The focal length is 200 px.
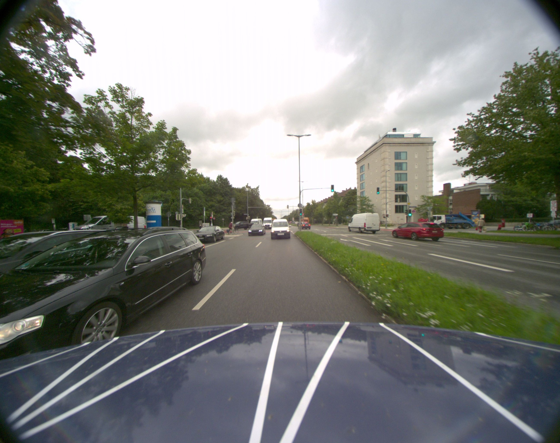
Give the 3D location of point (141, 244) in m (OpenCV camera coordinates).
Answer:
(-2.58, 0.39, 3.65)

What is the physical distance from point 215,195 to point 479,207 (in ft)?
243

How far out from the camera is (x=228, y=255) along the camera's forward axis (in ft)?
33.2

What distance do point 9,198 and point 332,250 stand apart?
1741 centimetres

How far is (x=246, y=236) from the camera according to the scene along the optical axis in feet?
78.8

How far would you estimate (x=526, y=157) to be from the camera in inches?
425

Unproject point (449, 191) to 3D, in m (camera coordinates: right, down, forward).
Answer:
(53.62, -10.36, 62.68)

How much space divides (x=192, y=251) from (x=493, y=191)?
76688 mm

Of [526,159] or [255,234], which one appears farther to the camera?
[255,234]

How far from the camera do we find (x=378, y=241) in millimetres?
15676

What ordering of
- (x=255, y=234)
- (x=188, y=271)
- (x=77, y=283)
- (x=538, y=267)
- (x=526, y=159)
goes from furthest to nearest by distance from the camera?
(x=255, y=234) > (x=526, y=159) > (x=538, y=267) > (x=188, y=271) > (x=77, y=283)

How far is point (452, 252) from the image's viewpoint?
9.95 metres

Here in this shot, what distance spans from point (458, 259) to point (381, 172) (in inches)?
2040

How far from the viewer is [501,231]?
22.0m

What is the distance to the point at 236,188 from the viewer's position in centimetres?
7860

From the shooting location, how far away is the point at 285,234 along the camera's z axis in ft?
56.0

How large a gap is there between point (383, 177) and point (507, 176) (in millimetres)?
39286

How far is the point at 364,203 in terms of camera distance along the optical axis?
5446cm

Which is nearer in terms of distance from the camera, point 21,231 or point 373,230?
point 21,231

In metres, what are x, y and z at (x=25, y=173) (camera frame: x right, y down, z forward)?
(-14.91, -2.91, 11.48)

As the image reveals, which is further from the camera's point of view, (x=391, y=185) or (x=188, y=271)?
(x=391, y=185)

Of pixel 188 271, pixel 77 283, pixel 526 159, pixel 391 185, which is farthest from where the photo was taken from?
pixel 391 185

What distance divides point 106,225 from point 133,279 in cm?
2208
